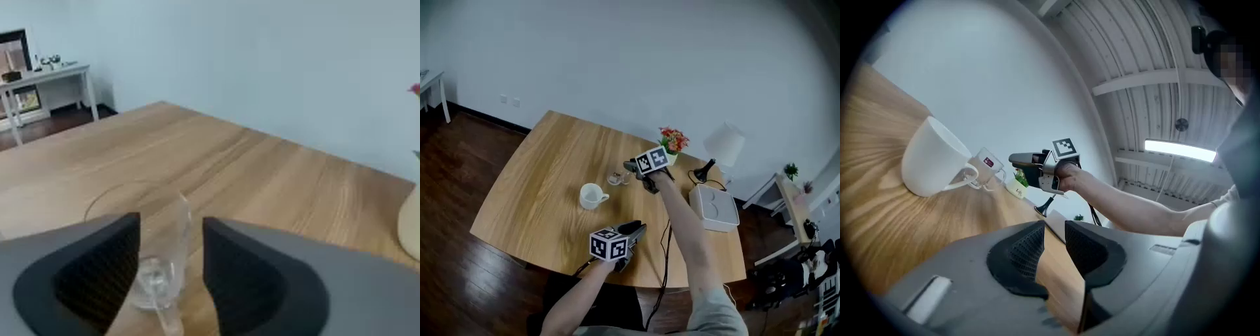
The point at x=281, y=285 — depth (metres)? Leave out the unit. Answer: 0.067
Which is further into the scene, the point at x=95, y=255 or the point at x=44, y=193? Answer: point at x=44, y=193
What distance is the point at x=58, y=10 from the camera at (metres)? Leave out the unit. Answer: 1.947
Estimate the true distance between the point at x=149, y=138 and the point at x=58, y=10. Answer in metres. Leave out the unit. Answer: 3.259
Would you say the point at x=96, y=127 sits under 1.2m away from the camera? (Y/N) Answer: Y
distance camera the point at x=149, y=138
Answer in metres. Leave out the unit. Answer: 0.469
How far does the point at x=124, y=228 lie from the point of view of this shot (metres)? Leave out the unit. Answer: 0.095
